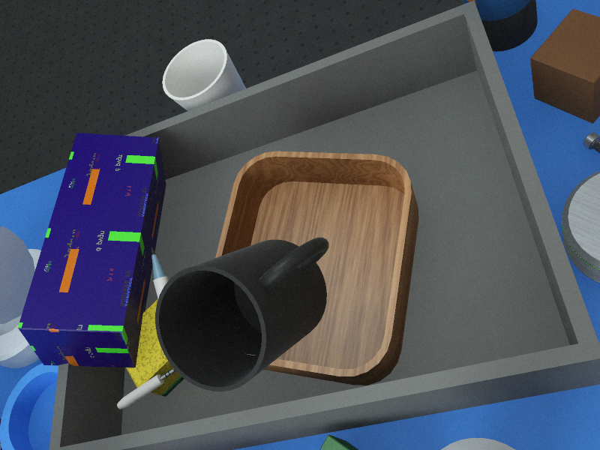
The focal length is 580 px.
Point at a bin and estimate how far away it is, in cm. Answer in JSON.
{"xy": [352, 260], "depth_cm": 47.2}
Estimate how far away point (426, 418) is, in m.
0.422
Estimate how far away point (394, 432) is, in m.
0.426
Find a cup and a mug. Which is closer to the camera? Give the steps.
Cup: pixel (200, 74), depth ~ 61.0 cm
Mug: pixel (226, 319), depth ~ 44.3 cm
Compare the depths: 44.3 < 61.0
Closer: mug
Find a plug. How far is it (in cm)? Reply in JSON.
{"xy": [143, 390], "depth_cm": 47.4}
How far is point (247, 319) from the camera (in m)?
0.462
